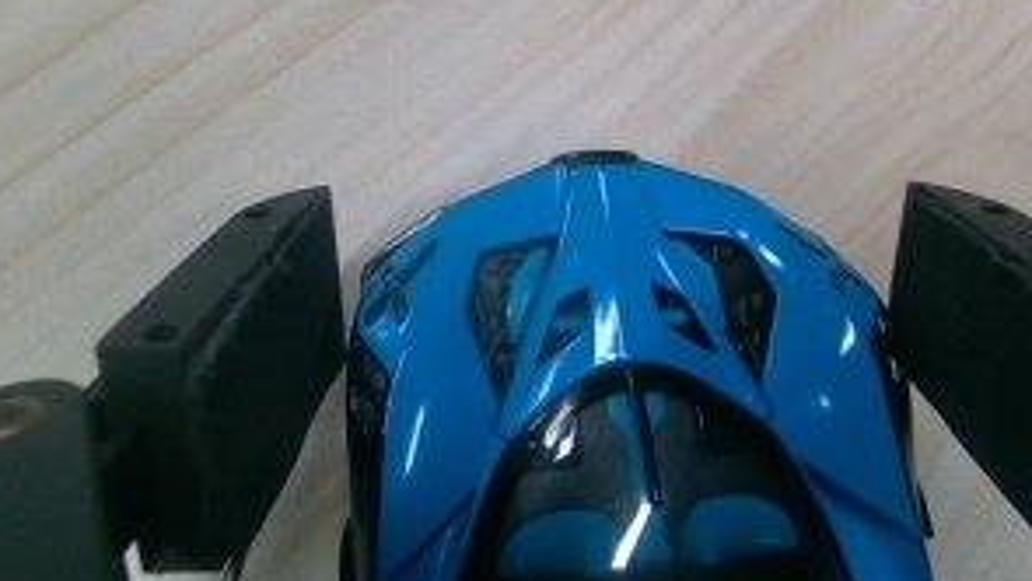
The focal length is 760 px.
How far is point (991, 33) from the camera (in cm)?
13.9
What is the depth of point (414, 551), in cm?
7.2
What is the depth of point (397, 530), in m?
0.073
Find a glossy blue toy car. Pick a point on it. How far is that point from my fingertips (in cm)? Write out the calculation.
Where the fingertips would meet: pixel (607, 232), depth ≈ 11.4 cm
Glossy blue toy car: pixel (627, 390), depth ≈ 7.8 cm
Ahead = object depth - fingertip depth = 7.8 - 11.4 = -3.6 cm
Right of the fingertips ≈ -0.1 cm
Down from the fingertips ≈ 1.4 cm
Distance = √(ahead² + right² + down²) = √((-3.6)² + (-0.1)² + 1.4²) = 3.9 cm
